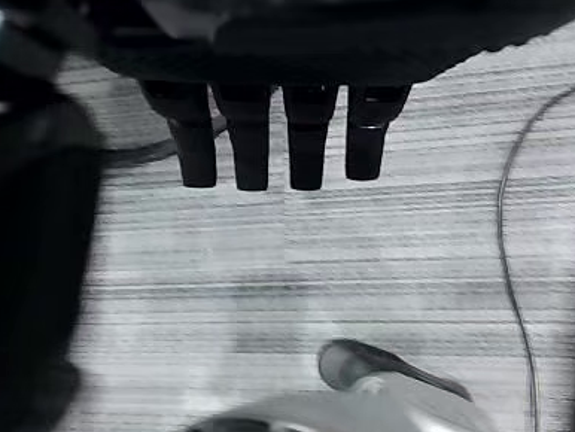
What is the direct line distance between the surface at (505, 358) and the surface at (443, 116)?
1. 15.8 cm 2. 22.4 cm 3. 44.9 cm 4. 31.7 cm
4.
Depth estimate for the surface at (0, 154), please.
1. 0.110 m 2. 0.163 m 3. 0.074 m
1.
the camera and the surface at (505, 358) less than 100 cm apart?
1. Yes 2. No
1.
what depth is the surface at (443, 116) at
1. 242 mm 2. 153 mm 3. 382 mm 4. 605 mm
4.
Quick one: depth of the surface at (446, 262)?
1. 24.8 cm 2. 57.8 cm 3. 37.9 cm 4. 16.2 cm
2.
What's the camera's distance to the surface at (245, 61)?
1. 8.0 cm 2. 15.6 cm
1.
